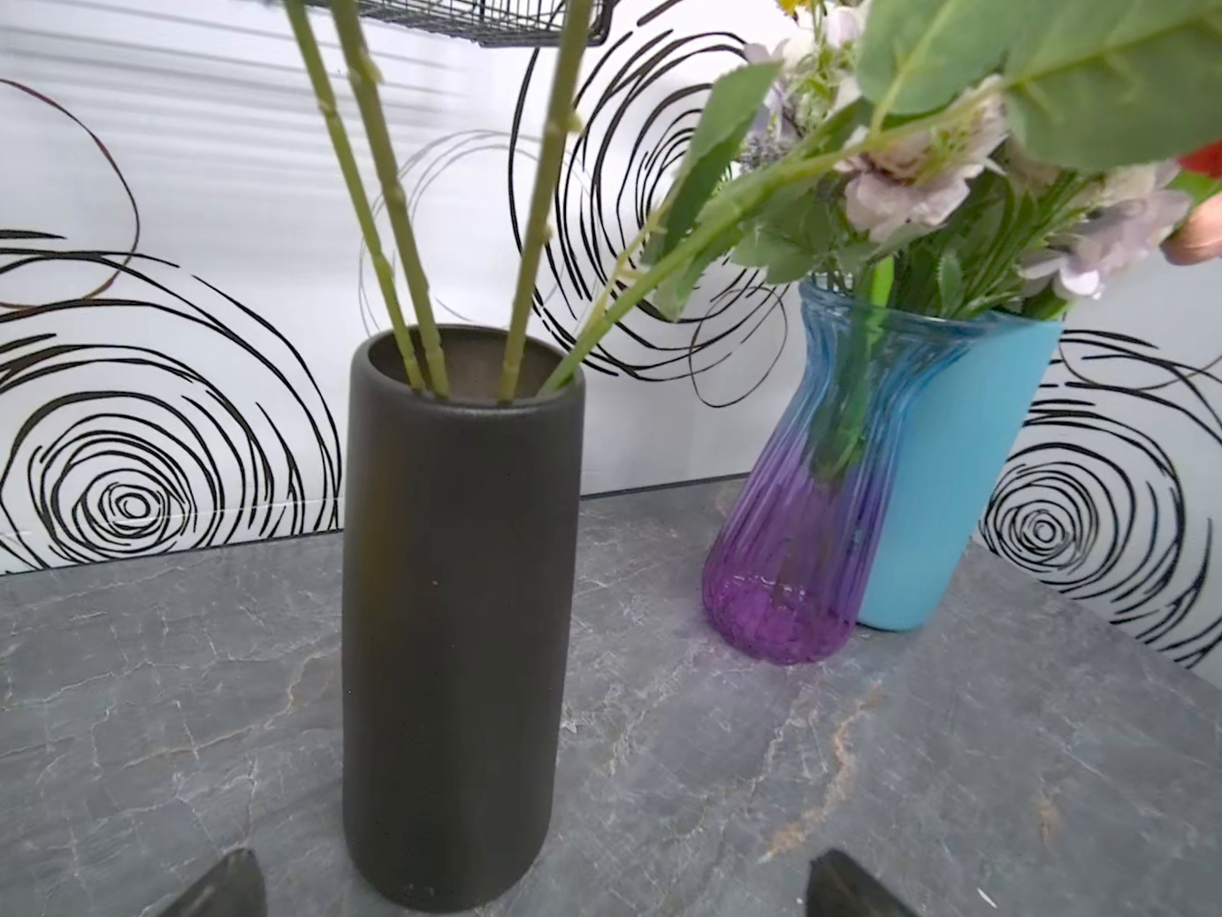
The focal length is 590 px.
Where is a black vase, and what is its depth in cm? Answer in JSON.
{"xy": [458, 621], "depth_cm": 17.7}
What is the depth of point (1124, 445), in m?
0.527
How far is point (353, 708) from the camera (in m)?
0.209
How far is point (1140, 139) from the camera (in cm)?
11.3
